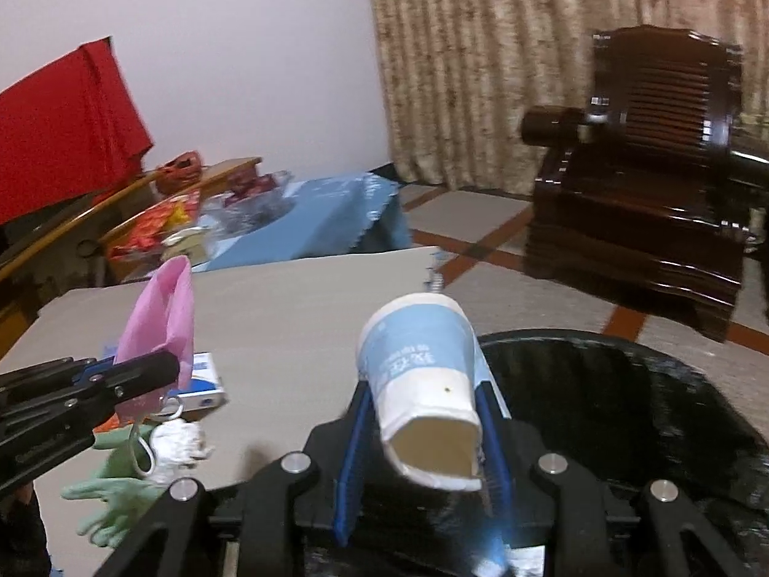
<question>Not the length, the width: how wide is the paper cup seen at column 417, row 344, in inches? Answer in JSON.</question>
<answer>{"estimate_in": 1.1}</answer>
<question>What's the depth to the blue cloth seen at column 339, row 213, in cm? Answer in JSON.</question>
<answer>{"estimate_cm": 89.9}</answer>
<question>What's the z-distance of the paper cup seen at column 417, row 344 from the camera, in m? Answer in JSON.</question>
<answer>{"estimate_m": 0.113}</answer>
